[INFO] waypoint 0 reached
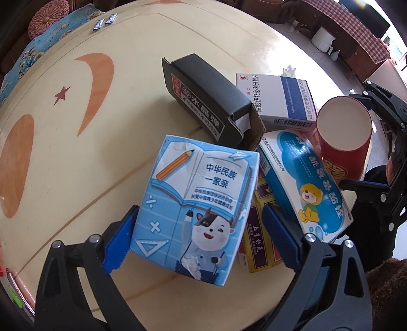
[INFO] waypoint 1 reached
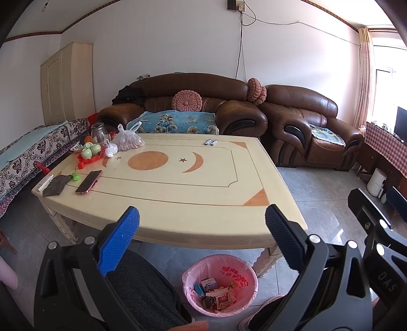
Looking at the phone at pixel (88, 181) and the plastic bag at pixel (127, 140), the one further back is the plastic bag.
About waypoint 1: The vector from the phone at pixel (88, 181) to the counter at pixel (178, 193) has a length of 41 cm.
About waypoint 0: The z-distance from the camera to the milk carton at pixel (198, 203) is 8 cm.
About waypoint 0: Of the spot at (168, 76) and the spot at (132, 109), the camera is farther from the spot at (132, 109).
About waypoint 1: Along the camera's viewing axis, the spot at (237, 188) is 57 cm out.
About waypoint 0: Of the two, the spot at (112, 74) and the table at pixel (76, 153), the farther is the spot at (112, 74).
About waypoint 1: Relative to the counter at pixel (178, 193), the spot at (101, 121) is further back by 94 cm.
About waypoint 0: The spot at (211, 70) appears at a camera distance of 11 cm.
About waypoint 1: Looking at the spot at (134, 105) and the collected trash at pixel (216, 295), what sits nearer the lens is the collected trash at pixel (216, 295).
